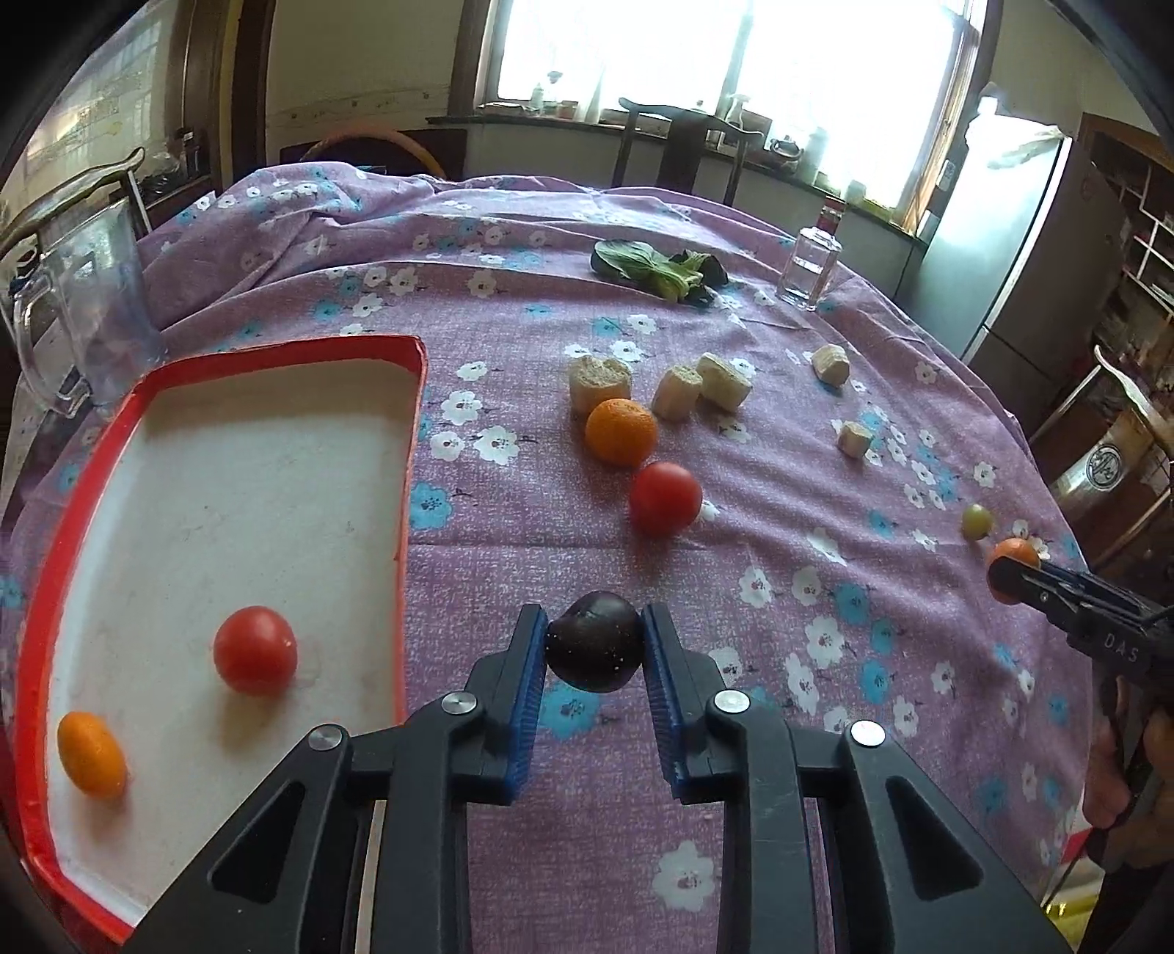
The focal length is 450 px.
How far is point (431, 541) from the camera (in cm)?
18.2
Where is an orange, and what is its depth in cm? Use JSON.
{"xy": [621, 428], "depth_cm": 21.1}
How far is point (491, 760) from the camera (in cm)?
6.4
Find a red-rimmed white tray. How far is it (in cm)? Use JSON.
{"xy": [246, 478], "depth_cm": 17.7}
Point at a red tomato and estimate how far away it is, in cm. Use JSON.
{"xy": [254, 647], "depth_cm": 11.2}
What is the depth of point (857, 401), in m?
0.333
